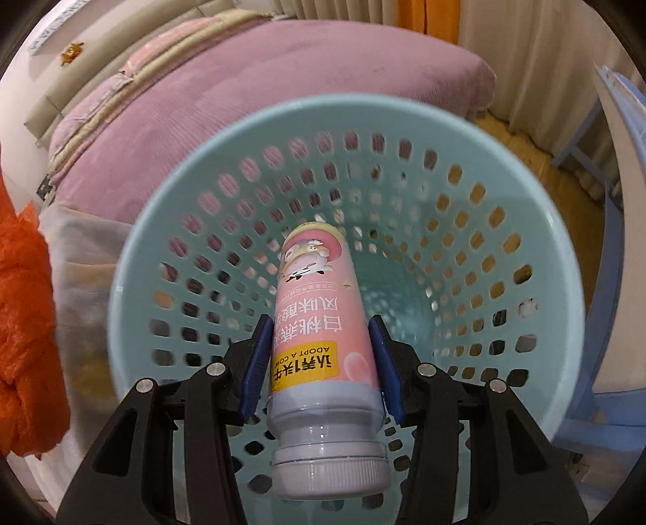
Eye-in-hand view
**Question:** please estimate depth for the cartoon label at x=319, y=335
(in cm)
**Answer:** approx. 9.4 cm

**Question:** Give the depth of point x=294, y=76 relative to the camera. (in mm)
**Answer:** approx. 486 mm

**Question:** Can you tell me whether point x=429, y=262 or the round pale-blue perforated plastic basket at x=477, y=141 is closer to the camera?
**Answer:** the round pale-blue perforated plastic basket at x=477, y=141

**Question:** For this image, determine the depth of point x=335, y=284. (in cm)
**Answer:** approx. 11.5 cm

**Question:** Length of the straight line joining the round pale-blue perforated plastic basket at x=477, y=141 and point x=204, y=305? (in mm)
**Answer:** approx. 227 mm

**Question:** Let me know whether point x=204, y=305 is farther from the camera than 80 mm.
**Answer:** yes

